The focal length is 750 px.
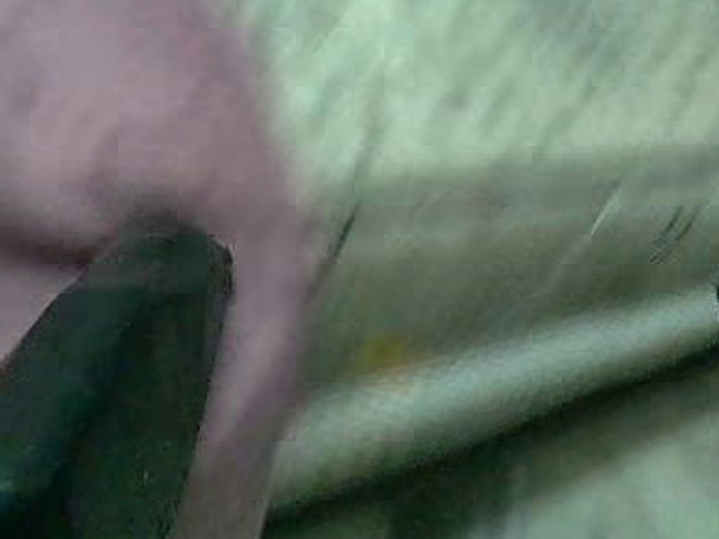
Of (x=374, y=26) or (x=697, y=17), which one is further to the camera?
(x=697, y=17)

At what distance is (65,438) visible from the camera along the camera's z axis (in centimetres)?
6.1

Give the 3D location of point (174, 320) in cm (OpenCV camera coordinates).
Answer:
(-1.9, 0.5, 7.9)

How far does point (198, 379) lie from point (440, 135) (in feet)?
0.460

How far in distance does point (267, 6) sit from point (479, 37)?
0.078 m

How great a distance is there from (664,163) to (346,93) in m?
0.125

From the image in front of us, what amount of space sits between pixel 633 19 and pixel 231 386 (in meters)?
0.270

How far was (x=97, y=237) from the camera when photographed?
0.103 m

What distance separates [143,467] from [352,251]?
0.104 meters

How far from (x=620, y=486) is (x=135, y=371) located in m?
0.784

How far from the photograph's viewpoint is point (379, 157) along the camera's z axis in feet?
0.651

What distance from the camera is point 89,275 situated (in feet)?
0.262

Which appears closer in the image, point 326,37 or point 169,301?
point 169,301

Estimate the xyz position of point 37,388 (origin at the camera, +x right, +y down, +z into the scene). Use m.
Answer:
(-0.026, 0.010, 0.064)

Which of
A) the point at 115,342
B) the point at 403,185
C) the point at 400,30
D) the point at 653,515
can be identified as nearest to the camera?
the point at 115,342

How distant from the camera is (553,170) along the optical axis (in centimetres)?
23.0

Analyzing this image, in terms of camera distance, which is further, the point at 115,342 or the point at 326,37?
the point at 326,37

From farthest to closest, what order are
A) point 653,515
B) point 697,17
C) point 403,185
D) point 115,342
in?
point 653,515 → point 697,17 → point 403,185 → point 115,342

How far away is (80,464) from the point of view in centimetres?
6.2

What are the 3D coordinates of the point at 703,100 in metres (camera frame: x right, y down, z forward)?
(0.140, -0.069, 0.295)

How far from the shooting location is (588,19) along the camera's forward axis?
0.947 ft

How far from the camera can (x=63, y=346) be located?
0.068m

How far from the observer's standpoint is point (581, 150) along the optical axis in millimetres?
242
